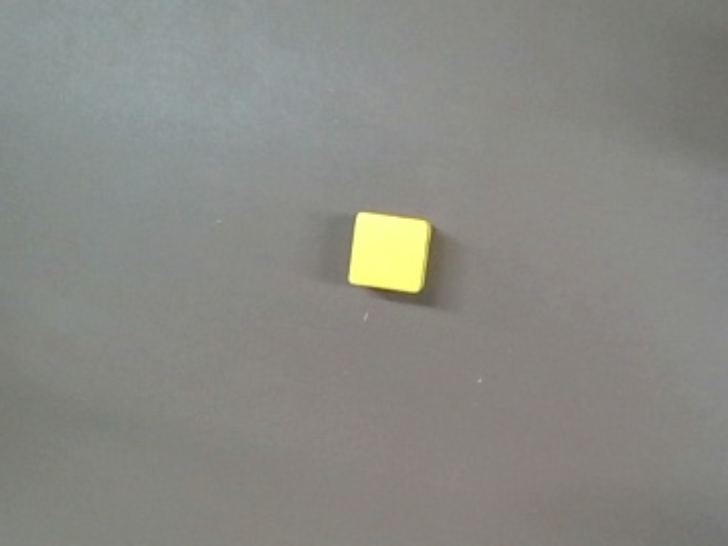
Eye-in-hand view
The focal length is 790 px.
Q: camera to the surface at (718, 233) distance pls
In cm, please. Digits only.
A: 56
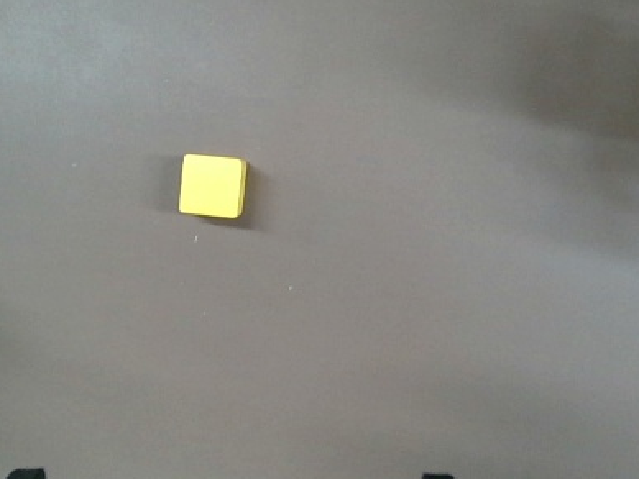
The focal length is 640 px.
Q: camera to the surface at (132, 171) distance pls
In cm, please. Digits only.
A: 58
